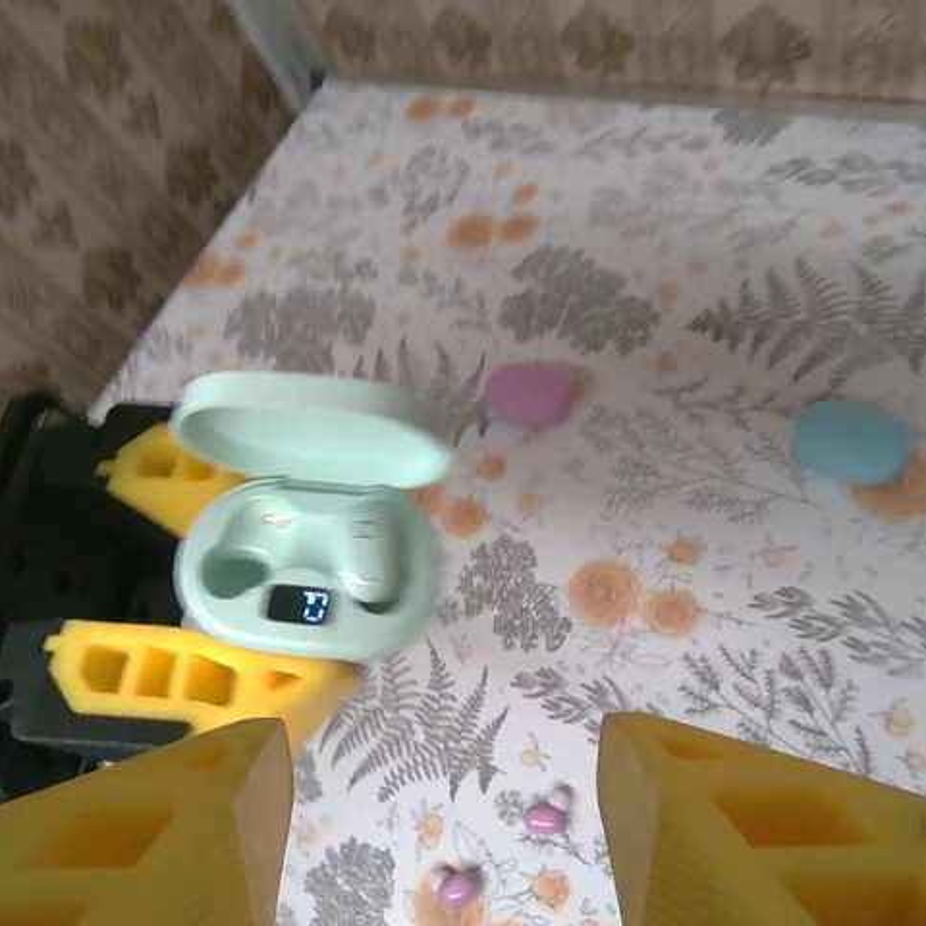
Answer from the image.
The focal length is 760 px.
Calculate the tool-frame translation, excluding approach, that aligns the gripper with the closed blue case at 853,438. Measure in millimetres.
It's 232 millimetres right and 92 millimetres down.
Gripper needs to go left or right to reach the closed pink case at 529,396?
That's right.
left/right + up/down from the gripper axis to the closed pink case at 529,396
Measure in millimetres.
It's 65 millimetres right and 102 millimetres down in the gripper's frame.
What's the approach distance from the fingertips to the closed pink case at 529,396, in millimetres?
About 406 millimetres.
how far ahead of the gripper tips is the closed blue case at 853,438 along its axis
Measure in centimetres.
Around 30.9 centimetres forward.
